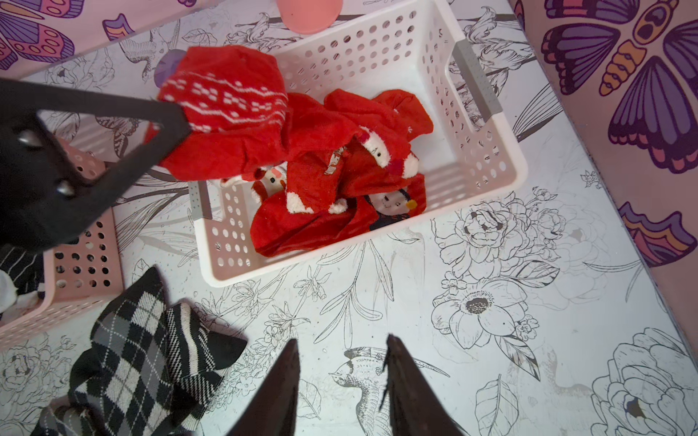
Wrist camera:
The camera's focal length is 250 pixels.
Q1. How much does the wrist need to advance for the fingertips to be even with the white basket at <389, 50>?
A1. 28.9 centimetres.

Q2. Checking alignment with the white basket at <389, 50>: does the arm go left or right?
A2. Right.

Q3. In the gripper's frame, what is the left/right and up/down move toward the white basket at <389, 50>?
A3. Right: 5.4 centimetres / up: 12.1 centimetres.

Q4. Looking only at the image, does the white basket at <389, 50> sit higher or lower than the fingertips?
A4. Higher.

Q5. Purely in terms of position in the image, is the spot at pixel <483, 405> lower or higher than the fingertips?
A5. Lower.

